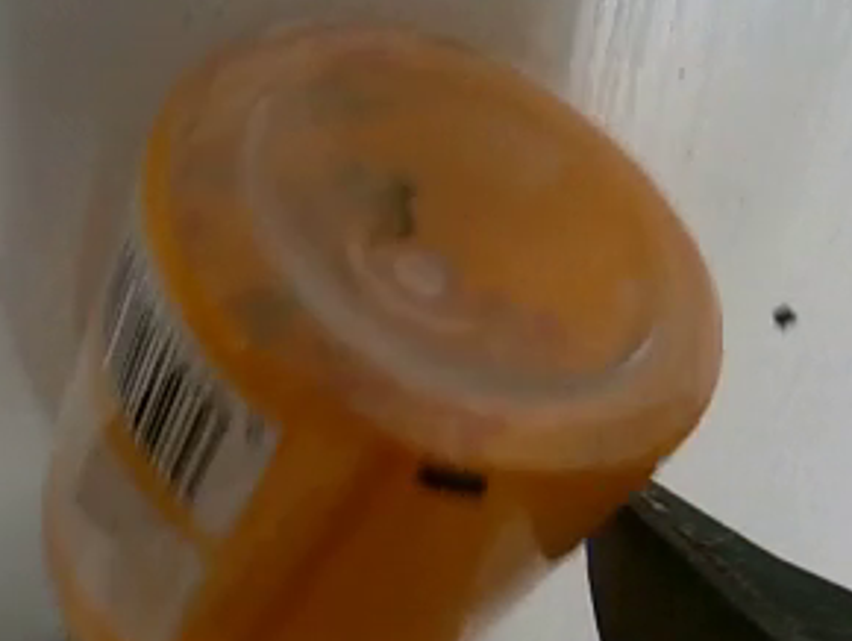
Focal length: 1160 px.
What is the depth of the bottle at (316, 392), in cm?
12.1
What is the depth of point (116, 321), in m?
0.124
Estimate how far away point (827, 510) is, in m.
0.215
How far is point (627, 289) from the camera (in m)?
0.130
